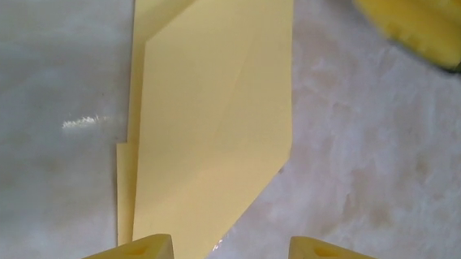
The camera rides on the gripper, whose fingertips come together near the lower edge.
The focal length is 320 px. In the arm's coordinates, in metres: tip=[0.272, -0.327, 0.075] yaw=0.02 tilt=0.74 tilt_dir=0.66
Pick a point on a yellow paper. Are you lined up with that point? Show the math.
Yellow paper: pixel (215, 137)
Spot straight below the gripper: (150, 204)
Error right in the picture ≈ 0.035 m
Error up in the picture ≈ 0.029 m
Picture right, in the arm's axes = (cos(yaw), sin(yaw)) = (cos(0.02), sin(0.02)) = (1.000, 0.020)
Picture up, in the arm's axes = (-sin(yaw), cos(yaw)) = (-0.020, 1.000)
Move = error right · picture right + error up · picture up = 0.035 · (1.000, 0.020) + 0.029 · (-0.020, 1.000) = (0.034, 0.030) m
Goal = tip + move = (0.272, -0.327) + (0.034, 0.030) = (0.306, -0.297) m
Distance to move = √(0.034² + 0.030²) = 0.045 m
Lined up (within 0.02 m)? 0.045 ≥ 0.02, so no
